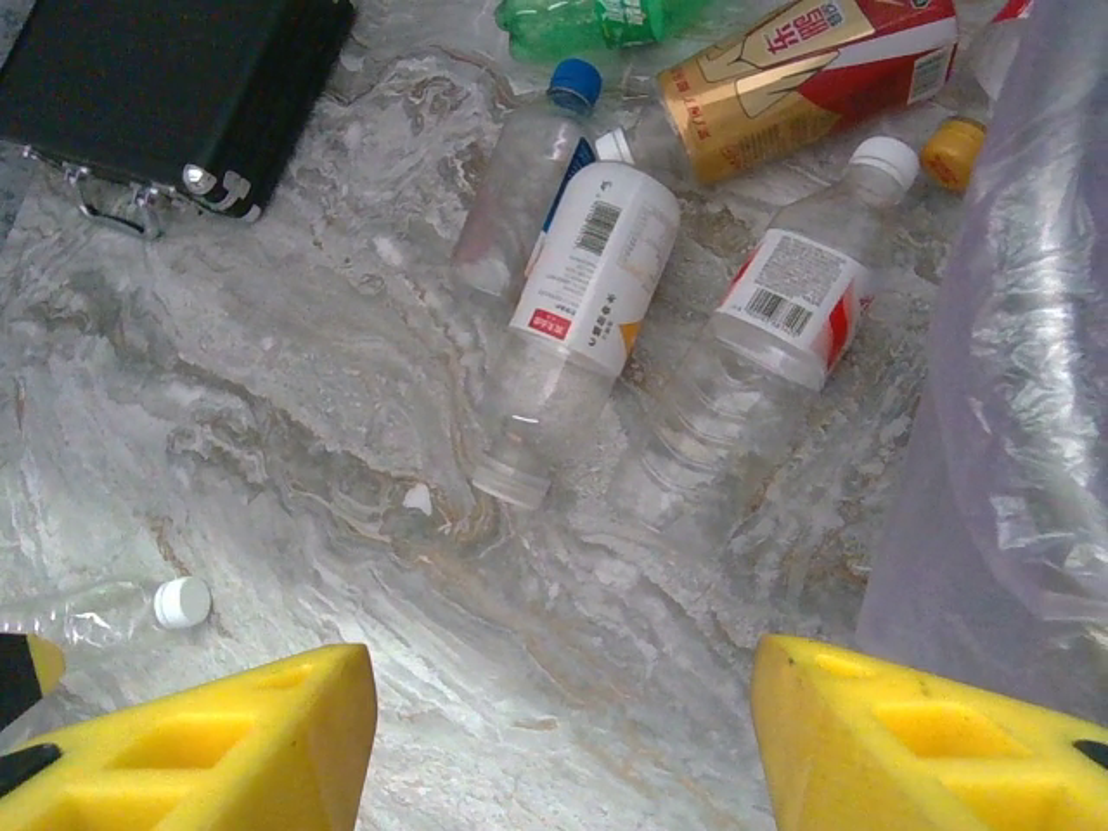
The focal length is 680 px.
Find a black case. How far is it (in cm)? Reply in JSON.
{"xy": [160, 96], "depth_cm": 50.2}
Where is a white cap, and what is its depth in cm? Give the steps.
Location: (182, 601)
Endpoints: (182, 579), (182, 627)
Apparent size = 627 − 579 = 48 px
Real size ≈ 3.3 cm
Depth = focal length × real size ÷ apparent size = 680 × 3.3 ÷ 48 = 46.8 cm
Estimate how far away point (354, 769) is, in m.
0.086
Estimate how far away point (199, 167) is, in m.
0.469
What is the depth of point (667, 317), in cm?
39.4
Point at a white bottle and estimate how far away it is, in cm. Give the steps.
Location: (579, 315)
Endpoints: (503, 500), (638, 171)
Apparent size = √((638 − 503)² + (500 − 171)²) = 356 px
Real size ≈ 18.2 cm
Depth = focal length × real size ÷ apparent size = 680 × 18.2 ÷ 356 = 34.8 cm
